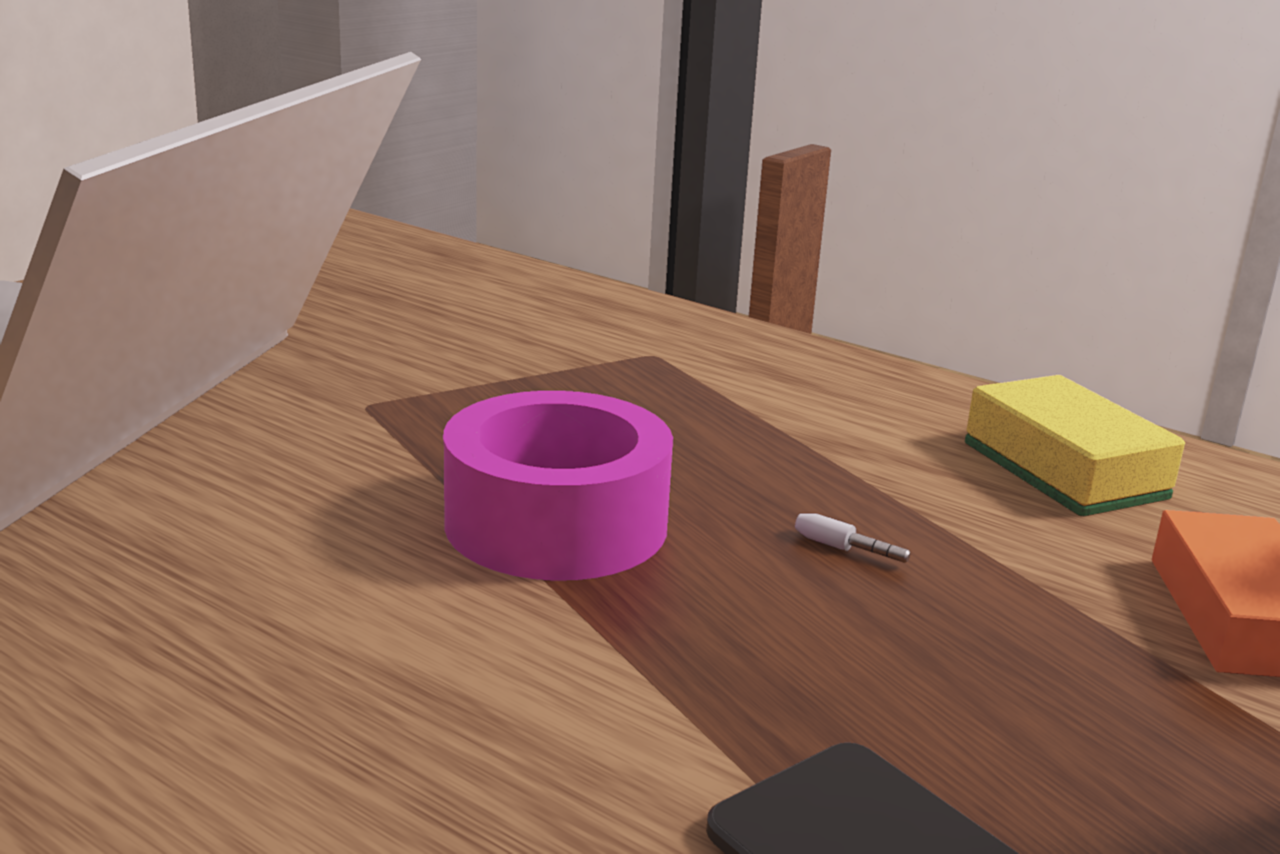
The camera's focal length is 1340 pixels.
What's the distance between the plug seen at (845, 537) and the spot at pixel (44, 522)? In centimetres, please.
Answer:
Approximately 37.8 cm.
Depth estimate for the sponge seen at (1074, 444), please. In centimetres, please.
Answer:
69.1 cm.
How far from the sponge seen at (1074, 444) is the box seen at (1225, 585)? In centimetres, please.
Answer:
Straight line: 13.2 cm.
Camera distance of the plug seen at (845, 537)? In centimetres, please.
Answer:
The camera is 64.0 cm from the plug seen at (845, 537).
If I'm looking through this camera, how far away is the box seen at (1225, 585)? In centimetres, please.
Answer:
The camera is 57.6 cm from the box seen at (1225, 585).
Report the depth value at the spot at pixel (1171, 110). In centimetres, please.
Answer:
The camera is 292.7 cm from the spot at pixel (1171, 110).
